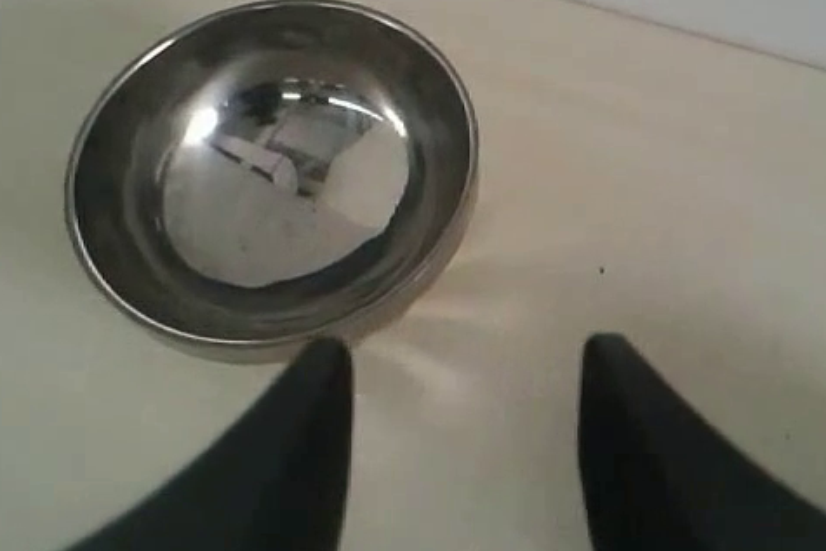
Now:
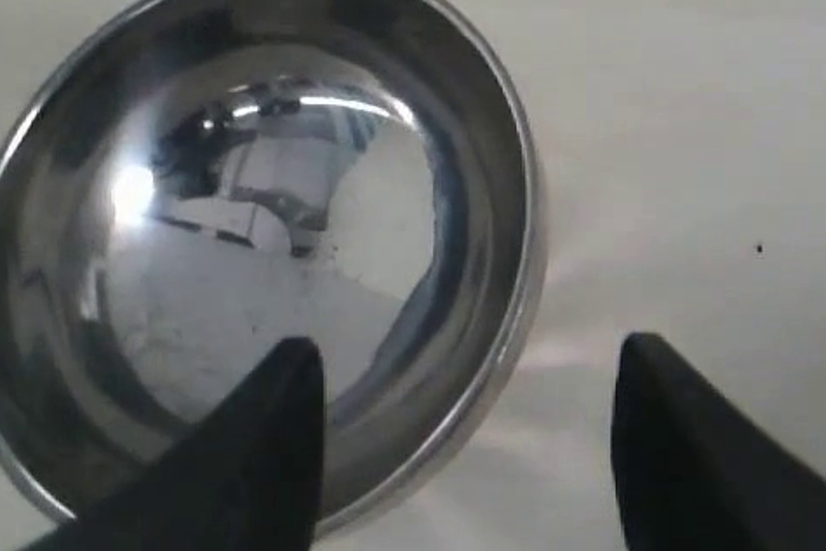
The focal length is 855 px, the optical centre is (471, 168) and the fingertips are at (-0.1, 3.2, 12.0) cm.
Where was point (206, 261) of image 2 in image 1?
[241, 182]
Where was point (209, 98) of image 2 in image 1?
[270, 79]
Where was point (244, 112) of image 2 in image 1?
[290, 96]
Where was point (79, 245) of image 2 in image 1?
[154, 150]
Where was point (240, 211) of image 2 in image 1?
[271, 156]
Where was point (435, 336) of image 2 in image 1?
[384, 259]
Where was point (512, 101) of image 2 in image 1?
[471, 125]
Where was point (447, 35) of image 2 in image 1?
[441, 80]
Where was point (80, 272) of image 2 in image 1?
[152, 166]
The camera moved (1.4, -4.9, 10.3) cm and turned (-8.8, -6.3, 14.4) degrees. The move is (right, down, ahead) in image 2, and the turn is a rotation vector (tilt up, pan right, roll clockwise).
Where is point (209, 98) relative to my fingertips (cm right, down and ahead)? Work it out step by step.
Same point in image 1: (270, 79)
Lens distortion: small
Without the rotation = (270, 79) rotated by (8.8, 6.3, -14.4) degrees = (331, -10)
Parallax in x = 331 - 209 = 122 px
Pixels from centre = 331 - 471 = -140 px
Depth = (focal length * move right - pixels from centre * move ahead) / parallax = (855 * 1.4 - (-140) * 10.3) / 122 = (1197 - (-1442)) / 122 = 2639 / 122 = 21.6 cm
Right of the camera = (x - centre x) * depth / focal length = (209 - 471) * 21.6 / 855 = -6.6 cm
Down from the camera = (y - centre y) * depth / focal length = (98 - 168) * 21.6 / 855 = -1.8 cm
Offset = (right, down, depth) - fingertips = (-6.6, -1.8, 21.6) - (-0.1, 3.2, 12.0) = (-6.5, -5.0, 9.6) cm
Between the fingers? no
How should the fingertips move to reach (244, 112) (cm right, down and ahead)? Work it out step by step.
Same point in image 1: (290, 96)
Lens distortion: small
Without the rotation = (290, 96) rotated by (8.8, 6.3, -14.4) degrees = (354, 1)
Parallax in y = 1 - 112 = -111 px
Pixels from centre = 1 - 168 = -167 px
Depth = (focal length * move down - pixels from centre * move ahead) / parallax = (855 * (-4.9) - (-167) * 10.3) / (-111) = (-4189.5 - (-1720.1)) / (-111) = -2469.4 / (-111) = 22.2 cm
Right of the camera = (x - centre x) * depth / focal length = (244 - 471) * 22.2 / 855 = -5.9 cm
Down from the camera = (y - centre y) * depth / focal length = (112 - 168) * 22.2 / 855 = -1.5 cm
Offset = (right, down, depth) - fingertips = (-5.9, -1.5, 22.2) - (-0.1, 3.2, 12.0) = (-5.8, -4.7, 10.2) cm
Between the fingers? no
